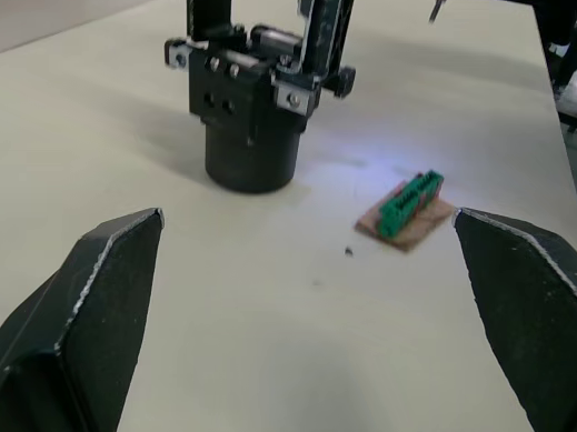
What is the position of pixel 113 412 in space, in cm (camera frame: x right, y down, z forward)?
(-2.9, 3.3, 7.3)

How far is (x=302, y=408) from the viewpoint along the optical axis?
0.437 feet

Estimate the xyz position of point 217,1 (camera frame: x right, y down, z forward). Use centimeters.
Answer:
(-3.0, -9.1, 18.0)

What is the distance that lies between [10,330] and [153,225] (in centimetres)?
3.7

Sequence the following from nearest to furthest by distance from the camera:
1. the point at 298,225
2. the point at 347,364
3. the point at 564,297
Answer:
the point at 564,297
the point at 347,364
the point at 298,225

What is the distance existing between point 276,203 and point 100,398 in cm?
14.4

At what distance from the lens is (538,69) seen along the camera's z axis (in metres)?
0.40

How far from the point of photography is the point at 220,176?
0.21 metres

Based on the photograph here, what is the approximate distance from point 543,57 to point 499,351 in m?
0.44

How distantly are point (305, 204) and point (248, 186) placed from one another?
2.8cm

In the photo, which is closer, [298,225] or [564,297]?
[564,297]

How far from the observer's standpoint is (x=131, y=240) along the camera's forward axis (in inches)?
3.15

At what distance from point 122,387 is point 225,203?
12.9 cm

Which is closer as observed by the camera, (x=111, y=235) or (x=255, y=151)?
(x=111, y=235)

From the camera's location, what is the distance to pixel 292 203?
0.683ft

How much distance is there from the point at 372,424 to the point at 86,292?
0.330ft

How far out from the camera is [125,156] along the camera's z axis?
21.8 centimetres

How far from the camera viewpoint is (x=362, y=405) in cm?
13.6

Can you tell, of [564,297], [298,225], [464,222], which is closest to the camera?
[564,297]

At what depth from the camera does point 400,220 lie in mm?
198

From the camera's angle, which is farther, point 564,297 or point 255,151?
point 255,151

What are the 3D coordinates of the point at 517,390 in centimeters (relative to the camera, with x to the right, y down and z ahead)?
(4.0, 3.1, 7.9)

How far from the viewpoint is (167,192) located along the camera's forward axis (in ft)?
0.66
